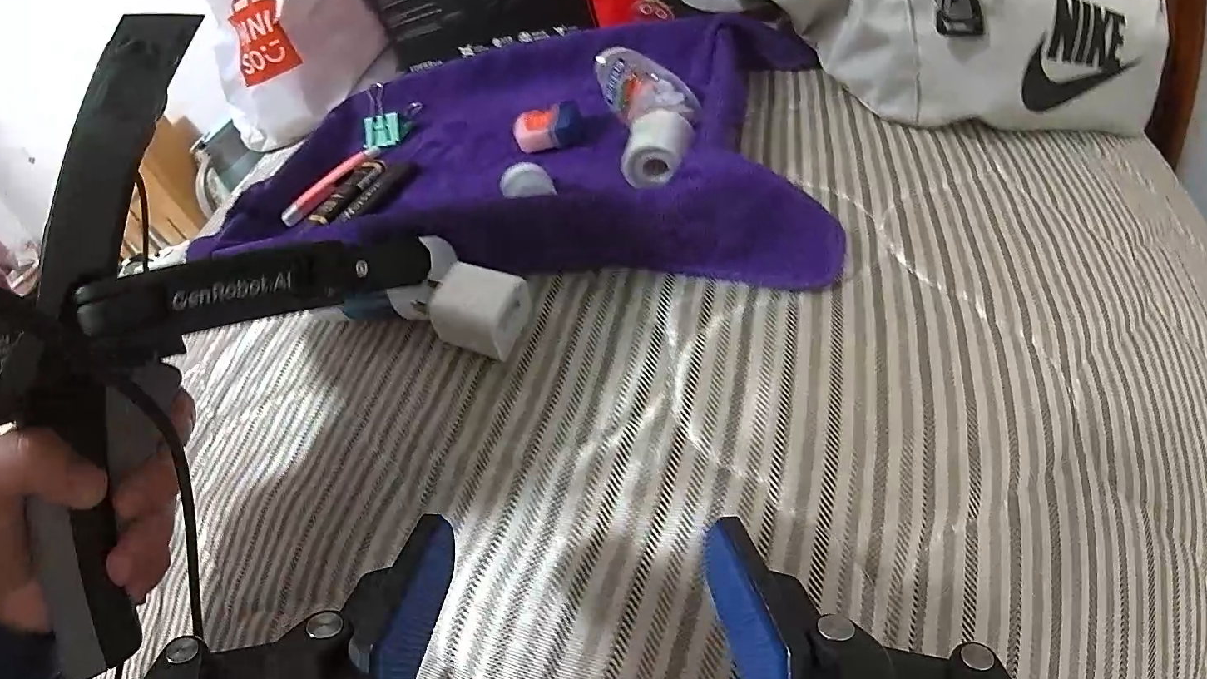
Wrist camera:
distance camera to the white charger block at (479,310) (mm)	177
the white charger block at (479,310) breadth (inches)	1.4
